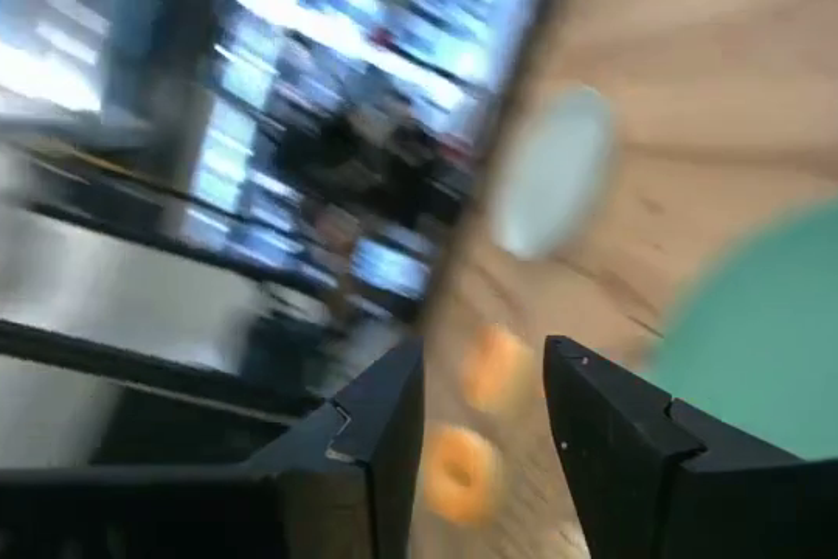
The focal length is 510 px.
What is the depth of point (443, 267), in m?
0.756
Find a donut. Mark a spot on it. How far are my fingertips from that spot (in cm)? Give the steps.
Where the fingertips would meet: pixel (495, 361), depth ~ 10.9 cm
Donut: pixel (460, 457), depth ~ 46.4 cm
Ahead = object depth - fingertip depth = 46.4 - 10.9 = 35.5 cm
Right of the fingertips ~ 0.2 cm
Down from the fingertips ~ 14.8 cm
Distance = sqrt(ahead**2 + right**2 + down**2) = sqrt(35.5**2 + 0.2**2 + 14.8**2) = 38.5 cm
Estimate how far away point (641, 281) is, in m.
0.365
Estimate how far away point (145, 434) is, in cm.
215.7
